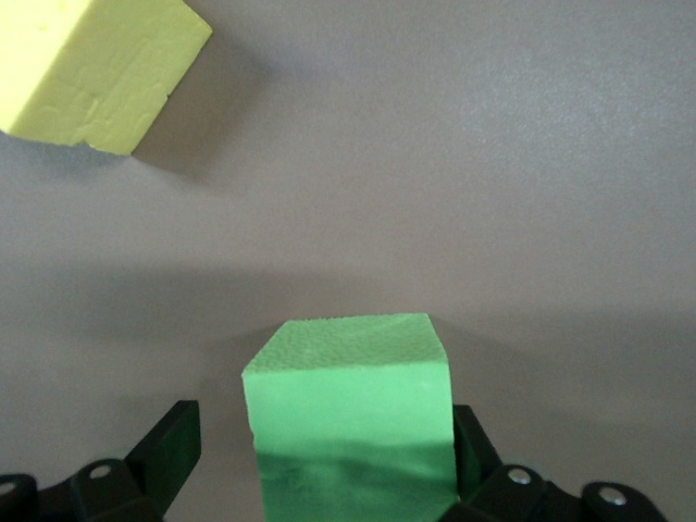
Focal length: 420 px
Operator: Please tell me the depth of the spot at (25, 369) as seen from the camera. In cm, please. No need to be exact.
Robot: Approximately 19 centimetres.
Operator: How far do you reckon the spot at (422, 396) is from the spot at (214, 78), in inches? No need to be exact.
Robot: About 6 inches apart.
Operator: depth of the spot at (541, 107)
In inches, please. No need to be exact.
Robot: It's 6 inches away.
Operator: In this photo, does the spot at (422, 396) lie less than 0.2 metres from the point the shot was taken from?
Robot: Yes
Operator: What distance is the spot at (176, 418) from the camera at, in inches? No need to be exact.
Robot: I'd estimate 5 inches.
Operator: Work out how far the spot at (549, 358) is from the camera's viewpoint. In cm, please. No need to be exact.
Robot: Maybe 17 centimetres.
